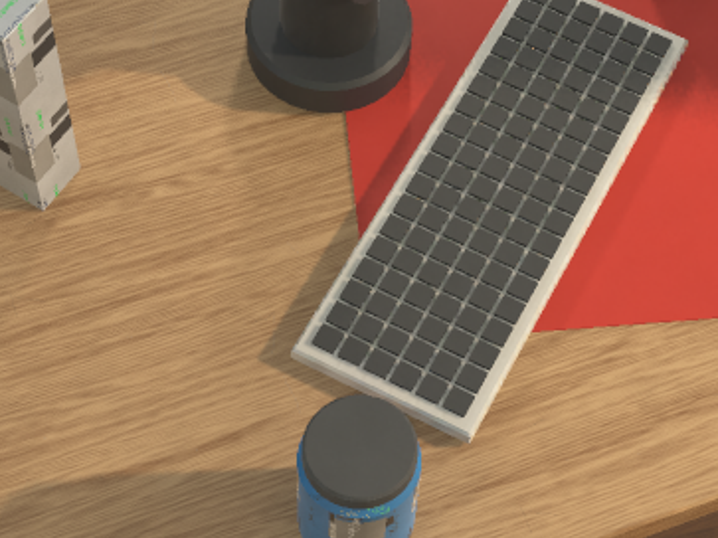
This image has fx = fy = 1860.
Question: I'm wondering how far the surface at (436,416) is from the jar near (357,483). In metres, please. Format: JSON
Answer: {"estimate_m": 0.14}

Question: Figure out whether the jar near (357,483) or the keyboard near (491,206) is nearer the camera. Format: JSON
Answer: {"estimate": "jar"}

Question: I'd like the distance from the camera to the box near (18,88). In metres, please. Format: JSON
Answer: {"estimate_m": 1.15}

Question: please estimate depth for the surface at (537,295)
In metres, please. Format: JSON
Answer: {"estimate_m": 1.23}

